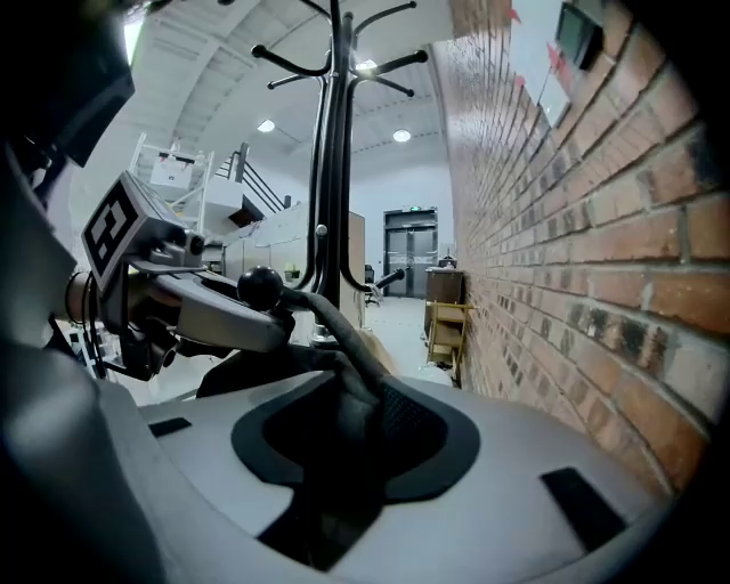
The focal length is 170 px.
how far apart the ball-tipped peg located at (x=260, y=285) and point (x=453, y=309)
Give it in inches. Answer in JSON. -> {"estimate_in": 60}
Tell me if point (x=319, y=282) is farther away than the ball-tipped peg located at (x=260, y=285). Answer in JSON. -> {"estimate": true}
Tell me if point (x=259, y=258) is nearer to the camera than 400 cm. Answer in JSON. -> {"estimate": true}
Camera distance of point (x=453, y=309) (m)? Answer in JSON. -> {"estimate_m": 1.36}
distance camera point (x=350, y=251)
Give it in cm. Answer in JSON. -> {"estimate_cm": 201}
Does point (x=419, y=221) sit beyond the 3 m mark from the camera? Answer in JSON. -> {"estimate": true}
